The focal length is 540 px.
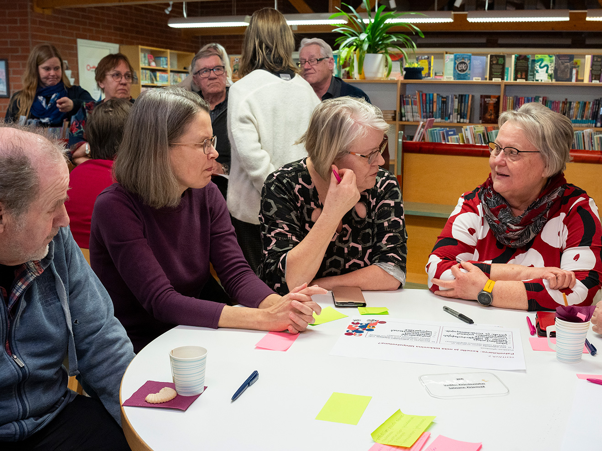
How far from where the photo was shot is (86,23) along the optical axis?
938 cm

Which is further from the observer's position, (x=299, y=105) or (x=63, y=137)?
(x=63, y=137)

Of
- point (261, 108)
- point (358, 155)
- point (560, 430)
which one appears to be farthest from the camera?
point (261, 108)

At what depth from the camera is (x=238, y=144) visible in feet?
8.76

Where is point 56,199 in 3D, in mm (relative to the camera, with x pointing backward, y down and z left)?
(-1261, -59, 554)

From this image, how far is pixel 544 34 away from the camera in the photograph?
32.2ft

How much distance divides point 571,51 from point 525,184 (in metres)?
9.36

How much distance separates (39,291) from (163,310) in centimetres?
34

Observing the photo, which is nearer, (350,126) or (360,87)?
(350,126)

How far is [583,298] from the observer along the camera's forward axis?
164 centimetres

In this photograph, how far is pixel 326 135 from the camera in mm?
1932

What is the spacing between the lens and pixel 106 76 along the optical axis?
13.5 feet

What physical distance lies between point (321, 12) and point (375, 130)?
30.6ft

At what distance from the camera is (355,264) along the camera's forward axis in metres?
2.01

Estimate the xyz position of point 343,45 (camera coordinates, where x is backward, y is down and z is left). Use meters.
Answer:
(-5.29, -1.77, -0.42)

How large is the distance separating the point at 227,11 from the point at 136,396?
12.0 m

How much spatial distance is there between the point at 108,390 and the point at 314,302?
62 cm

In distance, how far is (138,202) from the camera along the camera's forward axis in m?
1.71

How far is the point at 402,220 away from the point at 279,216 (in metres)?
0.46

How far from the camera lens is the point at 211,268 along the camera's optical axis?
87.3 inches

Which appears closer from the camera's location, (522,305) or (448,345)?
(448,345)

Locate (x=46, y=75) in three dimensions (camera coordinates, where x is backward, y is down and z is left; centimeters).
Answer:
(-439, -118, 200)

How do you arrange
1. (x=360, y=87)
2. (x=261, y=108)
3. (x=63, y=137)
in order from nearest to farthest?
(x=261, y=108) → (x=63, y=137) → (x=360, y=87)
